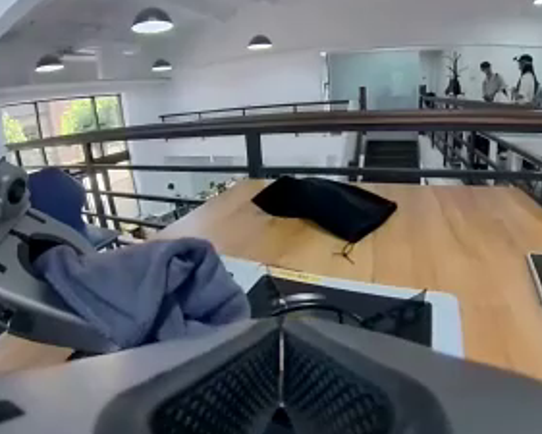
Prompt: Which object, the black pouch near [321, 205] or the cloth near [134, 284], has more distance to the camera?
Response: The black pouch lies farther out.

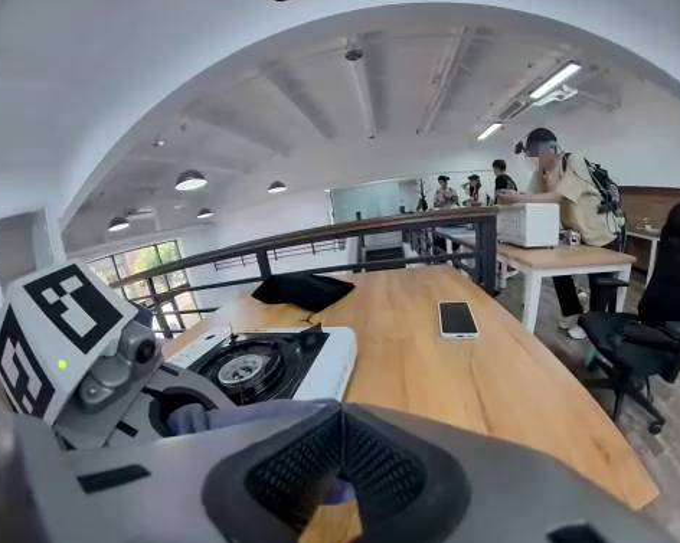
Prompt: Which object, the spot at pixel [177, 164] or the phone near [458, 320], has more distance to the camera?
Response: The spot at pixel [177, 164] lies farther out.

